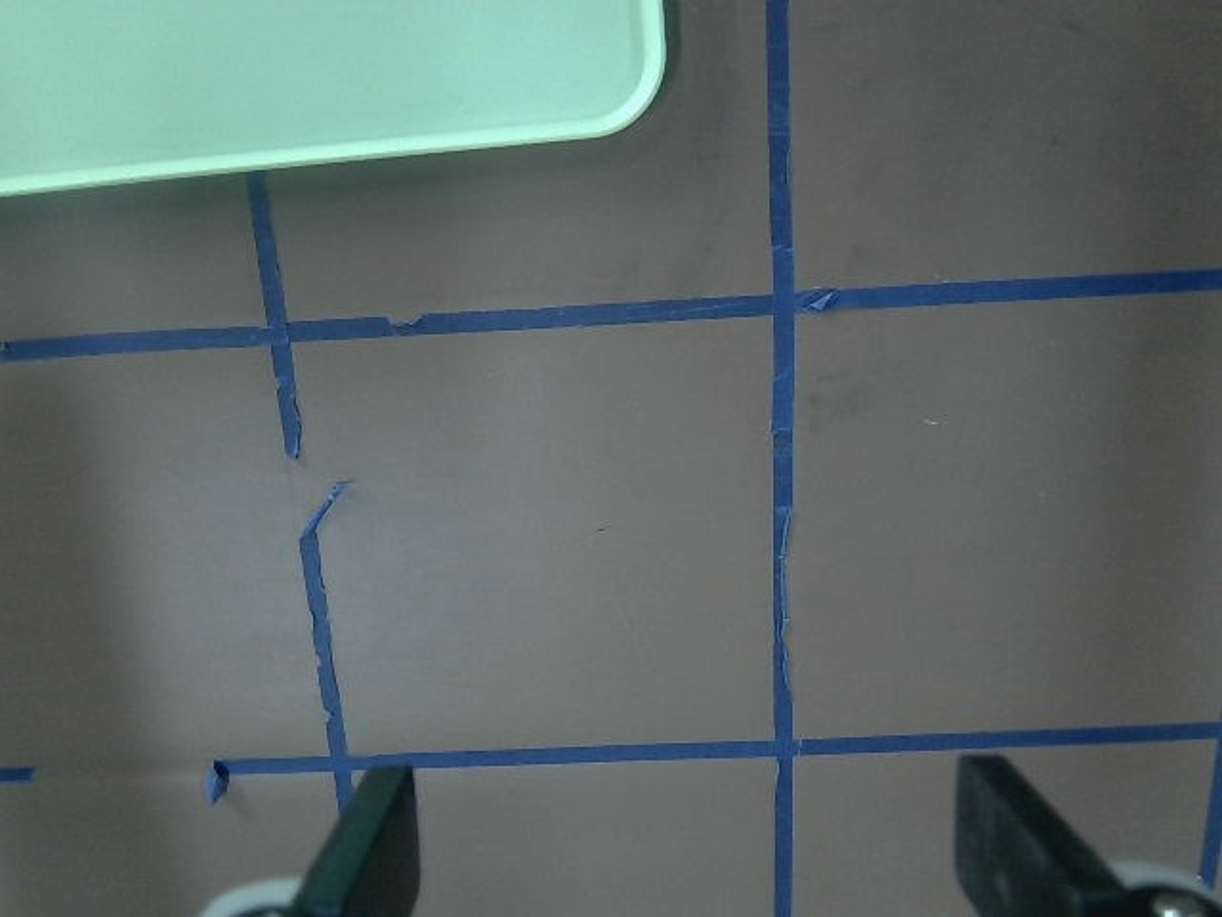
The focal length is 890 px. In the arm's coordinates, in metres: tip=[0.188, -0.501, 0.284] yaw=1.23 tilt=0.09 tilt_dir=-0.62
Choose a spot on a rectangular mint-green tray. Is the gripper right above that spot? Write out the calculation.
Rectangular mint-green tray: at (325, 88)
Spot straight below the gripper: (656, 470)
Error right in the picture: about -0.145 m
Error up in the picture: about 0.180 m
Picture right, in the arm's axes = (cos(yaw), sin(yaw)) = (cos(1.23), sin(1.23)) = (0.334, 0.942)
Picture up, in the arm's axes = (-sin(yaw), cos(yaw)) = (-0.942, 0.334)
Move = error right * picture right + error up * picture up = -0.145 * (0.334, 0.942) + 0.180 * (-0.942, 0.334) = (-0.218, -0.076) m
Target = tip + move = (0.188, -0.501) + (-0.218, -0.076) = (-0.030, -0.577) m
Distance to move = sqrt((-0.218)^2 + (-0.076)^2) = 0.231 m
Lined up (within 0.02 m)? 0.231 >= 0.02, so no
